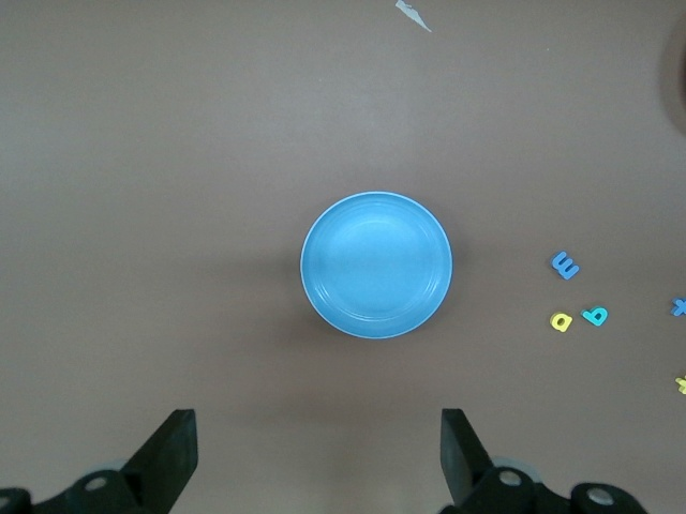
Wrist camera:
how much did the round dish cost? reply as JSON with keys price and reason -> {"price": null, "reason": "can't tell the price from a photo"}
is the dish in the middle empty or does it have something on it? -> empty
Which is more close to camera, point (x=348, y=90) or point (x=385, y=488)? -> Point (x=348, y=90).
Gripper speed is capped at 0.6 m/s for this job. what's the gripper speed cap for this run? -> The gripper speed cap is 0.6 m/s.
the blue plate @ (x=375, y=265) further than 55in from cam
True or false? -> False.
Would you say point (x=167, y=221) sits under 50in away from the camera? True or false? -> True.
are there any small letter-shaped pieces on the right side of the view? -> Yes, there are a few small colourful letter-shaped pieces on the right.
